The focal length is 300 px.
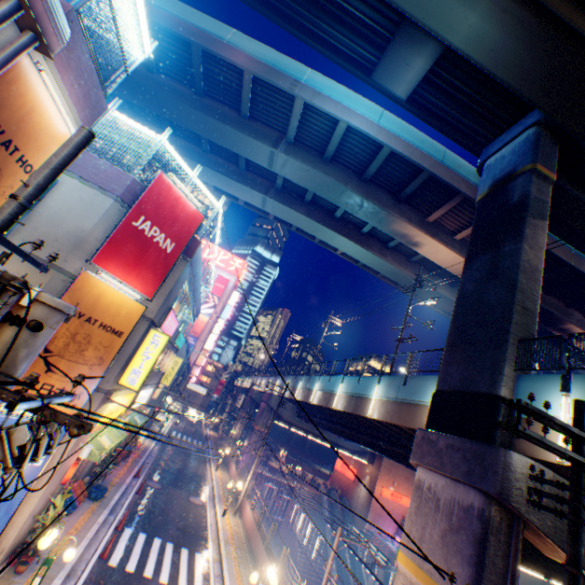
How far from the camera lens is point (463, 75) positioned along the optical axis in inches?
598

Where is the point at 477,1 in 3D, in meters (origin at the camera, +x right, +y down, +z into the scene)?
(7.26, -11.44, 11.63)

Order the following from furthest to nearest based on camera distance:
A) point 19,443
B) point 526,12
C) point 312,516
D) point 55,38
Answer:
point 312,516 → point 526,12 → point 55,38 → point 19,443

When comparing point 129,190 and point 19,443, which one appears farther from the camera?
point 129,190

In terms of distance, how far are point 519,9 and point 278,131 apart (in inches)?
551

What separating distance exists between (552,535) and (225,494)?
23.1 metres

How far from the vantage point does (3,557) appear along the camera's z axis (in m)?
9.40

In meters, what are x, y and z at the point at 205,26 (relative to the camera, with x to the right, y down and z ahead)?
(-5.41, -16.58, 18.55)

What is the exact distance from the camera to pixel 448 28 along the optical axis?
41.5 ft

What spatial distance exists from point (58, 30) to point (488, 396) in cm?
1439

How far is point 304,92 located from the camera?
60.7 ft

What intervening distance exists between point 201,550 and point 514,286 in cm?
1971

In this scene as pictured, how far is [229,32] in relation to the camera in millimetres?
18777

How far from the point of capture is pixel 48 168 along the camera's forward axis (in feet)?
13.2

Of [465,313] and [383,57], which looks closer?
[465,313]

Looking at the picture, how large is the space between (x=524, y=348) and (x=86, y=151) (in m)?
17.0

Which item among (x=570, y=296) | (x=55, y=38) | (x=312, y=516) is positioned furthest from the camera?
(x=312, y=516)

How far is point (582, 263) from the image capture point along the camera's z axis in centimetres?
2168

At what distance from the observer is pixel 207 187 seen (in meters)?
31.3

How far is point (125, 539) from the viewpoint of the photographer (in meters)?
13.9

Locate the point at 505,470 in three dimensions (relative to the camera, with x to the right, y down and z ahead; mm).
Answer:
(6135, 5134, 8607)

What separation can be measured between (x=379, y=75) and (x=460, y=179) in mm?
8527

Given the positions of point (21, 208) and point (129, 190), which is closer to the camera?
point (21, 208)
